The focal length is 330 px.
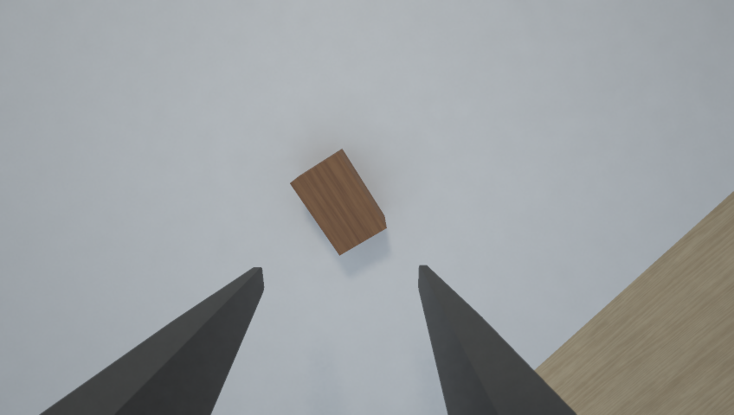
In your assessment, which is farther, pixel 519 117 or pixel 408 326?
pixel 408 326

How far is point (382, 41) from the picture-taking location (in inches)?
7.20

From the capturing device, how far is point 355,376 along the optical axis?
239 mm

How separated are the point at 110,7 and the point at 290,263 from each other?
17.4cm

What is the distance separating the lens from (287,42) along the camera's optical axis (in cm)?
18.3

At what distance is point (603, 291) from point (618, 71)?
0.139 meters

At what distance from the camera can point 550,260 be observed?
0.216m

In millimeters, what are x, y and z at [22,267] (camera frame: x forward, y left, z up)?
(218, 227, -40)

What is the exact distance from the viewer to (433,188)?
0.204 m

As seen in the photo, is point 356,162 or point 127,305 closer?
point 356,162

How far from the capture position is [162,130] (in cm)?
19.5

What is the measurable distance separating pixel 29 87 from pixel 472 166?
0.855 ft

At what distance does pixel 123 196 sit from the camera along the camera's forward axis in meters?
0.206

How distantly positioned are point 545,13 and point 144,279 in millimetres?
292

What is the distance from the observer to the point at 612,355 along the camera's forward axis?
47.68 inches

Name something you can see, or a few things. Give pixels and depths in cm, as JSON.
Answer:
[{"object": "block", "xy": [339, 202], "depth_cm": 18.1}]

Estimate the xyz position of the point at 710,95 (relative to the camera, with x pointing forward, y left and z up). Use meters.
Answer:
(0.189, -0.196, 0.064)
